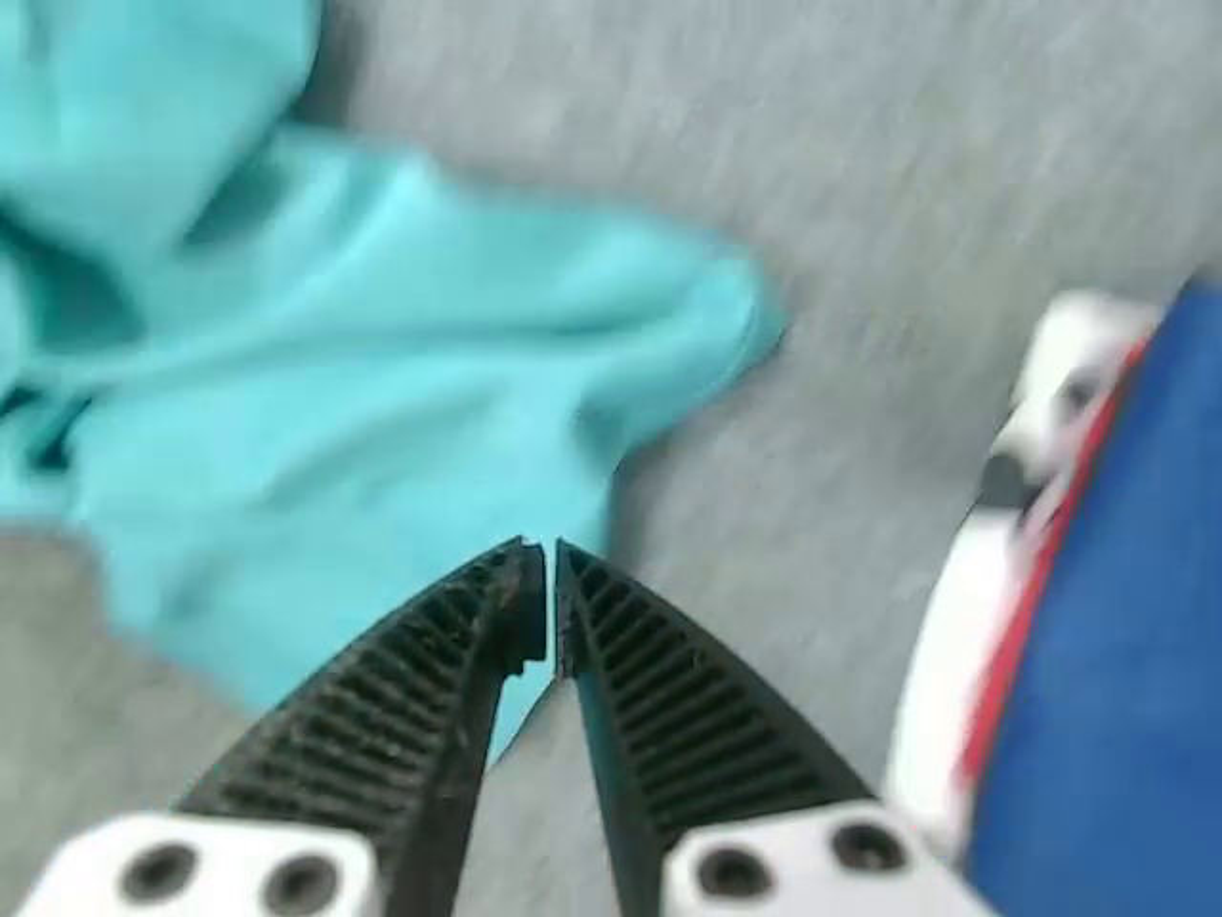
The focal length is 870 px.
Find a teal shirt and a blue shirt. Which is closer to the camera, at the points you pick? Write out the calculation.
Teal shirt: at (384, 365), depth ≈ 22.1 cm
Blue shirt: at (1127, 633), depth ≈ 16.8 cm
Comparison: 16.8 < 22.1
Closer to the camera: blue shirt
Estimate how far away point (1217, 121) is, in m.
0.215
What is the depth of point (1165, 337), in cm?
19.0
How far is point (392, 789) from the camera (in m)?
0.085
